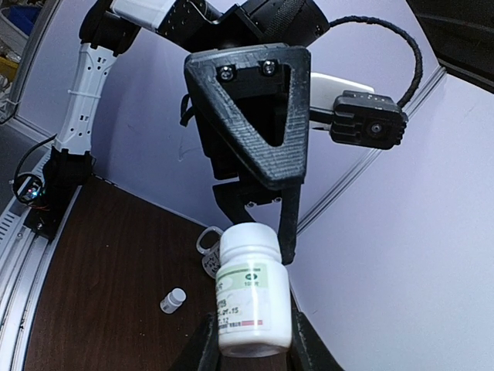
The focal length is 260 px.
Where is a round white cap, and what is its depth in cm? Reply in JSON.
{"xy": [245, 233], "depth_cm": 10.3}
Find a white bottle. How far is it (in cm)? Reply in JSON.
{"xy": [252, 287], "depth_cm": 8.3}
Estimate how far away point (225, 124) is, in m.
0.107
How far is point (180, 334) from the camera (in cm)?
44.4
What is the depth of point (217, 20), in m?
0.212
